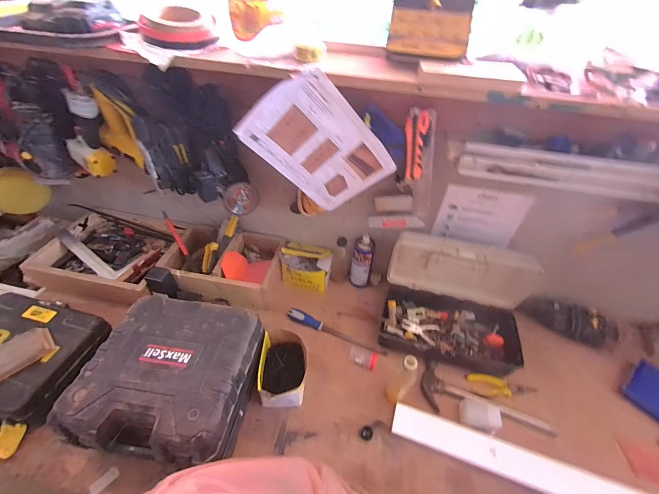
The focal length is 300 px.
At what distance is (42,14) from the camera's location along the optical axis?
0.614 m

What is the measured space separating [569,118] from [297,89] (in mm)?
535

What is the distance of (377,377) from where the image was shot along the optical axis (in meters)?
0.795

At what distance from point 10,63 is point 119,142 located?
0.997 feet

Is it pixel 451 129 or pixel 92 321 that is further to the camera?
pixel 92 321

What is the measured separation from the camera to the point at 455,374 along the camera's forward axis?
81.2cm

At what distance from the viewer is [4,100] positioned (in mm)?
788

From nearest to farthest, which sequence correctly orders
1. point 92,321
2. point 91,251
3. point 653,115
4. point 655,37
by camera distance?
1. point 653,115
2. point 655,37
3. point 92,321
4. point 91,251

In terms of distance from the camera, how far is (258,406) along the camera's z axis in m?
0.754

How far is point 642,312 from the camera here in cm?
91.5

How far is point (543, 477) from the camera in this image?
63.4 cm

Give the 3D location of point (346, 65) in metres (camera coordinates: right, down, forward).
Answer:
(0.035, -0.381, 0.631)

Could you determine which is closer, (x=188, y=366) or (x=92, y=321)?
(x=188, y=366)

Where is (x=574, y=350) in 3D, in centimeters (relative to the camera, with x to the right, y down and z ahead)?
(70.7, 29.9, 86.9)

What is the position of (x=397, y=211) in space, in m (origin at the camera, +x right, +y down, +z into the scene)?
(0.183, -0.094, 0.808)

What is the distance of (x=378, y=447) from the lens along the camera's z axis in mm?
698

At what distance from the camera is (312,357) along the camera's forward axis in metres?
0.844

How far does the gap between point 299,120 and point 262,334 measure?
1.692 feet

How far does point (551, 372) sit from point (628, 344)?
22.9 cm

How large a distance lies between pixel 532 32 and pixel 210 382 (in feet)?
3.058

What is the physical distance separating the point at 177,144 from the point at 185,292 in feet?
1.451

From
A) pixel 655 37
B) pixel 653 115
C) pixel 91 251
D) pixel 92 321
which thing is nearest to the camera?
pixel 653 115

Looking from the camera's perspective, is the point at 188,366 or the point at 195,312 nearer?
the point at 188,366
